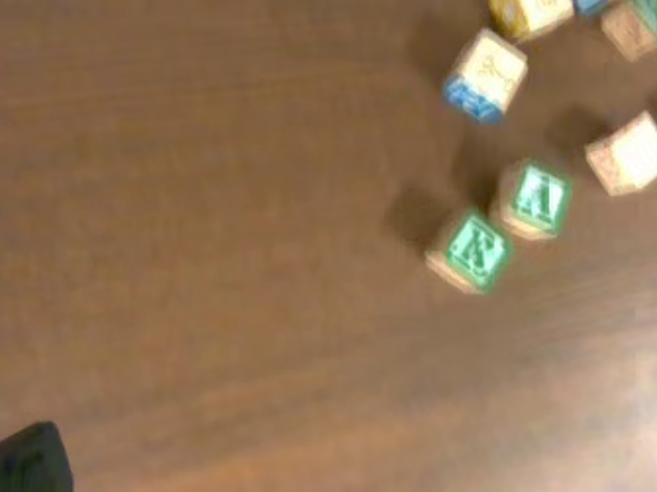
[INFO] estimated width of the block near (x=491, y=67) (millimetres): 36
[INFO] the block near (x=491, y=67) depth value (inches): 13.4
